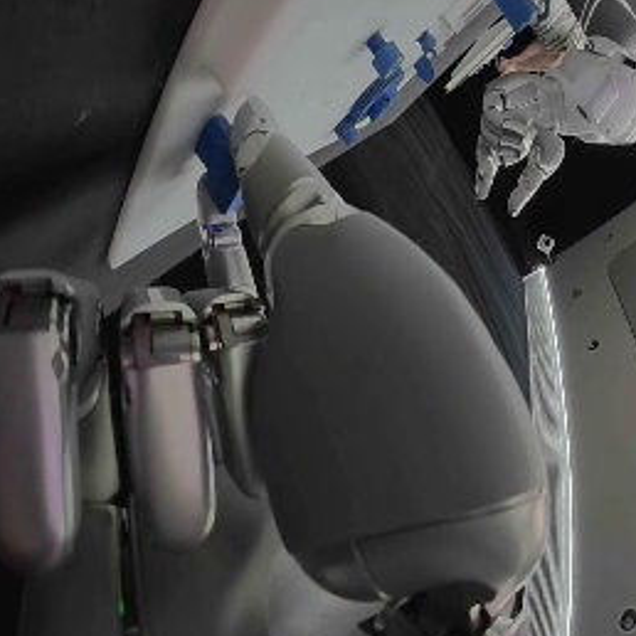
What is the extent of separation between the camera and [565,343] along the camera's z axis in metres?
2.090

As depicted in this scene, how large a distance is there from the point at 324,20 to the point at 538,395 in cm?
239.8

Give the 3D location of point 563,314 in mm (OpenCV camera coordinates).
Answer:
(1991, 42, 2299)

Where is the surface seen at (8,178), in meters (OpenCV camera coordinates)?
(-0.082, -0.026, 0.061)

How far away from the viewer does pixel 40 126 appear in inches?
2.30

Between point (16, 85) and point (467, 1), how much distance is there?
0.915ft

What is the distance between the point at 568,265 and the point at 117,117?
11.556 feet

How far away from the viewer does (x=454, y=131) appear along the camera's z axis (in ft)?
7.944

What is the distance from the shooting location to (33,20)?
0.120ft

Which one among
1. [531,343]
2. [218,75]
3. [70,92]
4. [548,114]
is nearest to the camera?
[70,92]

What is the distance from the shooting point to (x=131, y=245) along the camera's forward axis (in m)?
0.157

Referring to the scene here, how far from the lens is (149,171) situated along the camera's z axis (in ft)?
0.361

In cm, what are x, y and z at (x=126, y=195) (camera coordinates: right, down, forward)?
(-7.9, -3.9, 11.9)

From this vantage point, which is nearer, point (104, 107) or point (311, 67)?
point (104, 107)

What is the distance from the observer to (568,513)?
50.96 inches

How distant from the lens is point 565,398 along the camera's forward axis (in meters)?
1.799

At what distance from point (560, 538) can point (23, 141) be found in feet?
6.288

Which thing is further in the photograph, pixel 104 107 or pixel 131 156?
pixel 131 156

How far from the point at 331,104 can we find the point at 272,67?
12.3 centimetres

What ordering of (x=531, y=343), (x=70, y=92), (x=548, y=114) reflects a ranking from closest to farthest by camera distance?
(x=70, y=92)
(x=548, y=114)
(x=531, y=343)

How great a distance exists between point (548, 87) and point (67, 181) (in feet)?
1.440

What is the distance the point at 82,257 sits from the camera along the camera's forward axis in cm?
13.4

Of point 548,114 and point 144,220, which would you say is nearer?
point 144,220
